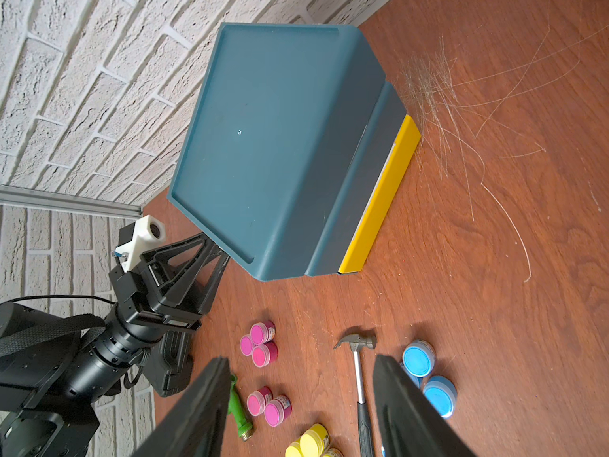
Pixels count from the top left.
Q: Which of the point at 122,105 and the point at 580,118 is at the greater distance from the camera?
A: That's the point at 122,105.
Q: Using depth, how far is the point at 210,396 from the point at 580,118?
A: Just about 39.4 centimetres.
Q: camera to the point at 210,396 distance pls
A: It's roughly 7.5 centimetres from the lens.
Q: the camera and the point at 595,89 more than 56 centimetres apart? Answer yes or no.
A: no
Q: Estimate the camera's range to the point at 496,206.
A: About 30.8 centimetres from the camera.
Q: From this vantage point, how far off is the point at 265,121?
A: Looks like 23.0 centimetres.
Q: What's the straight distance from the point at 595,89 over to the point at 265,121?
A: Around 33.1 centimetres.
Q: Between the point at 122,105 and the point at 496,206, what's the distance?
A: Best guess: 65.3 centimetres.
